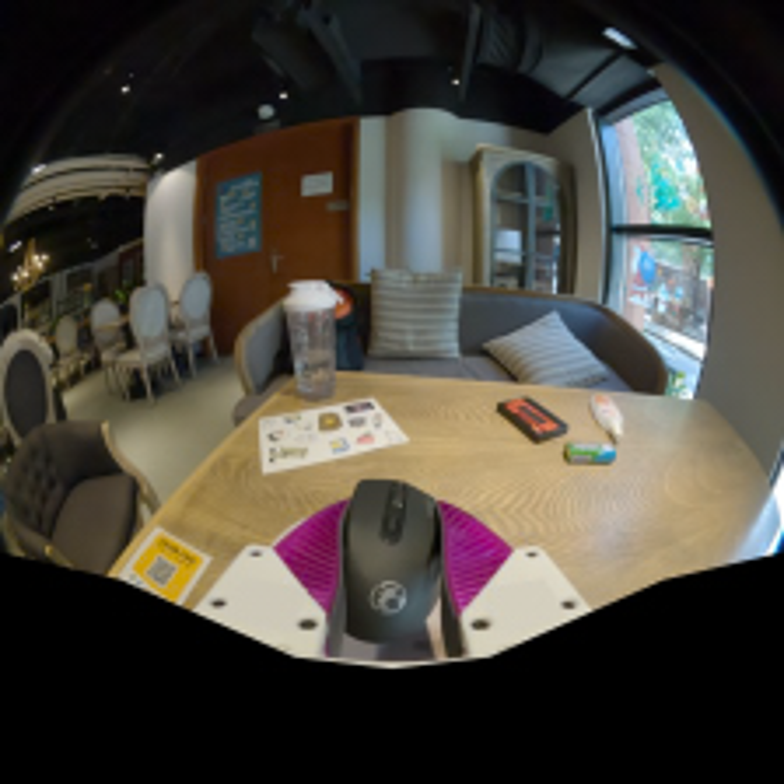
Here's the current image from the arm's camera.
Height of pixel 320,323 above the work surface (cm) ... 15.4
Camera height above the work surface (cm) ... 26.6
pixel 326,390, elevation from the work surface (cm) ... 2.0
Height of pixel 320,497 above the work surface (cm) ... 0.0
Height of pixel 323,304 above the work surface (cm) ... 18.6
